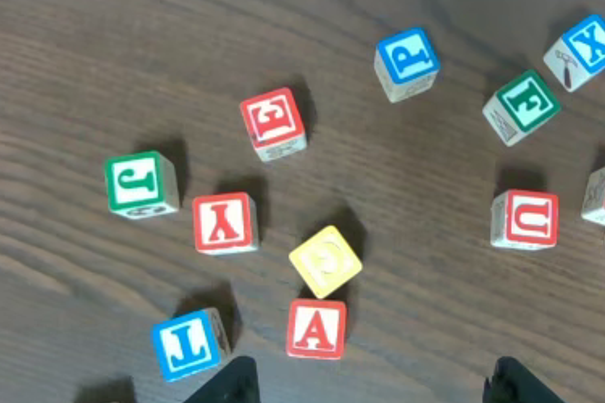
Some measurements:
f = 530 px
Question: Set the gripper width for the yellow cube @ <325, 260>: how wide is it?
Answer: 3 cm

Question: For this image, determine the depth of the blue-lettered cube @ <586, 49>.
Answer: 32 cm

Question: Compute the norm of the vector from the yellow cube @ <325, 260> to the blue-lettered cube @ <586, 49>.
Answer: 20 cm

